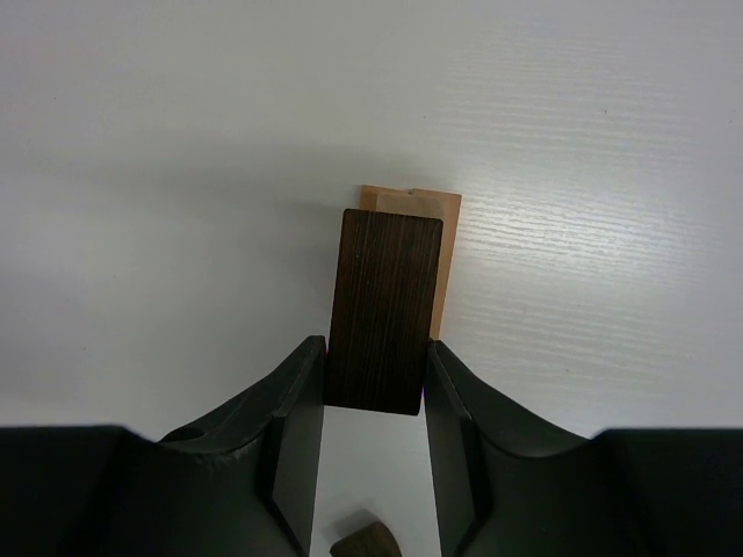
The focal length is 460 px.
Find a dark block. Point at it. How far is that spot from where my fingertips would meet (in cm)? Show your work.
Where the fingertips would meet: at (371, 350), depth ≈ 14.9 cm
Dark block: at (388, 258), depth ≈ 13.2 cm
Ahead = object depth − fingertip depth = 13.2 − 14.9 = -1.7 cm
Right of the fingertips ≈ 0.5 cm
Down from the fingertips ≈ -2.9 cm
Distance = √(ahead² + right² + down²) = √((-1.7)² + 0.5² + (-2.9)²) = 3.4 cm
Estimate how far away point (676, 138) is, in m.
0.224
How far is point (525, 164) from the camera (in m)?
0.232
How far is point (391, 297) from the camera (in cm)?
13.3
